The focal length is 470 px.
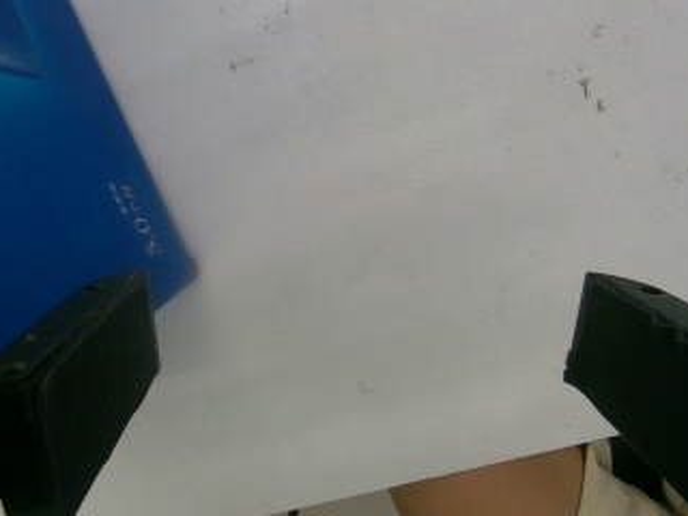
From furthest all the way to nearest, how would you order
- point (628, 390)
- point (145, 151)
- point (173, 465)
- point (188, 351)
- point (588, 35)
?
point (173, 465), point (188, 351), point (145, 151), point (588, 35), point (628, 390)

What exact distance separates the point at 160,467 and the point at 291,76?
223 millimetres

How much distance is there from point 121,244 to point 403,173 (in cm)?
12.1

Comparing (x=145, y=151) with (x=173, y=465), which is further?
(x=173, y=465)

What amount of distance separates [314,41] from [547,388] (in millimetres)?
194

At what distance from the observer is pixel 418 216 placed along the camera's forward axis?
0.700 feet

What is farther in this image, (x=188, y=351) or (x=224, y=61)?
(x=188, y=351)

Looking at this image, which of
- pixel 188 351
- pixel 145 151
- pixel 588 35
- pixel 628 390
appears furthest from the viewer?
pixel 188 351

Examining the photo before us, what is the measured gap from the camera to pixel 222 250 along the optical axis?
0.223 meters

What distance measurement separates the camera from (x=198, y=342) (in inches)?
9.32

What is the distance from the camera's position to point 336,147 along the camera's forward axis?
0.679 feet

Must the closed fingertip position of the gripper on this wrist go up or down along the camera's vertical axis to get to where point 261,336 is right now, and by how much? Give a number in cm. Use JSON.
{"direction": "down", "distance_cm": 3.2}

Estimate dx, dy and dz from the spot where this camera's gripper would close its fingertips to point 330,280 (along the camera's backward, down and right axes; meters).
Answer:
(-0.110, 0.003, -0.009)

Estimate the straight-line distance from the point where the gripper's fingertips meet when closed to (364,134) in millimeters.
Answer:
110

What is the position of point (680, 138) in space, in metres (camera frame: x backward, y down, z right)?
(-0.199, -0.049, 0.138)

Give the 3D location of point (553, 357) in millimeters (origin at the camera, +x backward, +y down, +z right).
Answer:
(-228, 48, 99)

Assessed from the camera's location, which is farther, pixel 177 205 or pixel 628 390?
pixel 177 205

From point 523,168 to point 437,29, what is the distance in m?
0.069

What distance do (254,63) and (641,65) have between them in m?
0.157

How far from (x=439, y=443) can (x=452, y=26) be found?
19.7cm

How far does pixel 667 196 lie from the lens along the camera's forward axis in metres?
0.206

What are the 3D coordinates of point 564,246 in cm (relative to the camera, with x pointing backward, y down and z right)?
(-21.4, -0.5, 9.8)

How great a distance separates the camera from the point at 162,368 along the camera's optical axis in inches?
9.54

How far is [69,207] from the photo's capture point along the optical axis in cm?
15.0

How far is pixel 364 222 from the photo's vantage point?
8.48 inches

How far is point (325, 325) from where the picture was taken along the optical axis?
0.230 metres

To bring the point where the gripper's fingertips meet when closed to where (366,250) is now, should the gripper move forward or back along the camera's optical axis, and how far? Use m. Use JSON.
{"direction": "forward", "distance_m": 0.105}
